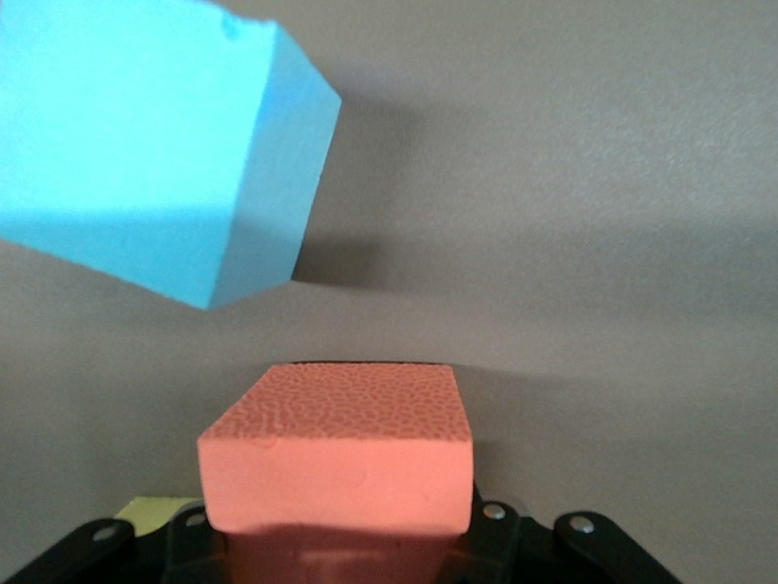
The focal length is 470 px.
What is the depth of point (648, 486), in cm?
15.8
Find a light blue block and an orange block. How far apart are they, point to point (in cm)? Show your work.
Light blue block: pixel (168, 124), depth ≈ 9.5 cm
Orange block: pixel (347, 447), depth ≈ 9.9 cm
Gap in the image plane ≈ 7.6 cm
Depth gap = 9.9 − 9.5 = 0.4 cm
Straight-line distance = √(gap in the image plane² + depth gap²) = √(7.6² + 0.4²) = 7.6 cm
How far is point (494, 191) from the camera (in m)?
0.149
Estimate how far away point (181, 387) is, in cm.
17.0
